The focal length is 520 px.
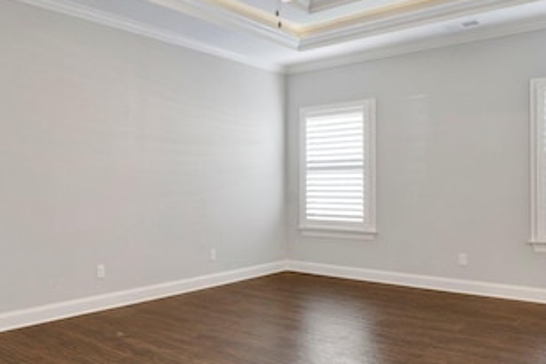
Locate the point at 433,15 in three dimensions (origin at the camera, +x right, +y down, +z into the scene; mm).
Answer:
(1588, -1674, 5359)

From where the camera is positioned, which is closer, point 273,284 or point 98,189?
point 98,189

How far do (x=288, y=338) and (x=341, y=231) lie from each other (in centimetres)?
276

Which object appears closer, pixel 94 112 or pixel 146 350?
pixel 146 350

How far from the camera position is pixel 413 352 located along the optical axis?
387cm

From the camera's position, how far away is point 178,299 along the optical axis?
215 inches

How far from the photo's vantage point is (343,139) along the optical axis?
6777 mm

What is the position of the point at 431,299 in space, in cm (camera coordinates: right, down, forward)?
(162, 121, 560)

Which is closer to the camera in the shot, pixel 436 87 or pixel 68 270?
pixel 68 270

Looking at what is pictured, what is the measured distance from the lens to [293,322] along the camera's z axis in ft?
15.2

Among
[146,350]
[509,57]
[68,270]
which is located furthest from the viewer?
[509,57]

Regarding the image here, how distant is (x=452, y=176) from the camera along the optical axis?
5.97m

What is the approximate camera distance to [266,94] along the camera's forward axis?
23.1 ft

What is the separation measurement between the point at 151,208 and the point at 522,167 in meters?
3.84

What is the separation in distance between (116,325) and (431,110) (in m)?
4.10

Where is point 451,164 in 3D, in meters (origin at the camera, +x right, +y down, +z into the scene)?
(1.95, -0.20, 5.98)

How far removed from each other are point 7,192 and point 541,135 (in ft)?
16.5

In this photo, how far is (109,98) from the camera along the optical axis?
507cm

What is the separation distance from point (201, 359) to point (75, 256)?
1835mm

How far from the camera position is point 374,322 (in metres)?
4.67

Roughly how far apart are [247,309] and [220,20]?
9.48 ft

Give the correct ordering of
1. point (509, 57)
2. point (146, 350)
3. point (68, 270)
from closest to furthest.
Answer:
1. point (146, 350)
2. point (68, 270)
3. point (509, 57)

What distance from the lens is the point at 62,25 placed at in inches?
184
